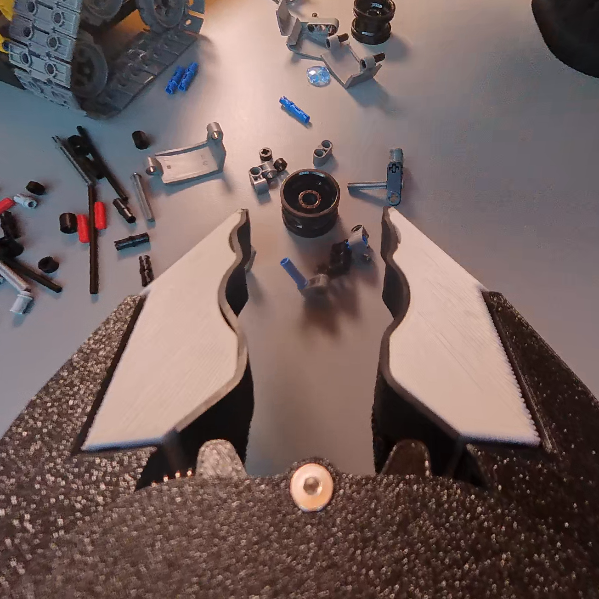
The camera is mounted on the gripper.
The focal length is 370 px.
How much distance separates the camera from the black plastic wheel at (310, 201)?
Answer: 190 mm.
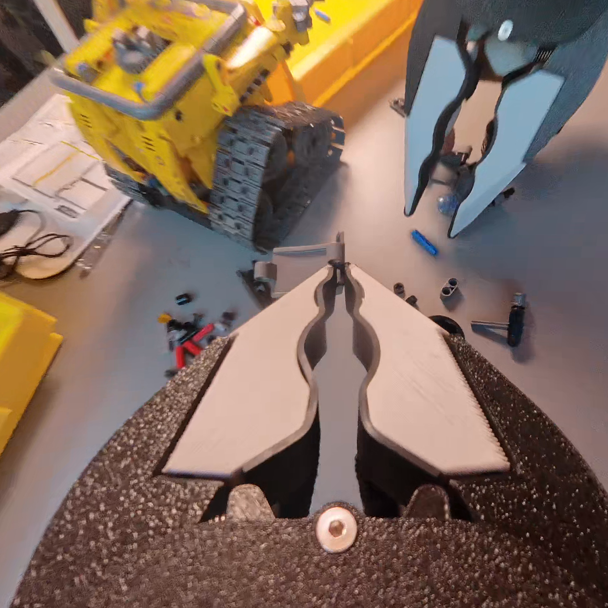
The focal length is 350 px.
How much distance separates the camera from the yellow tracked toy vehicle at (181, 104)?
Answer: 200 mm.
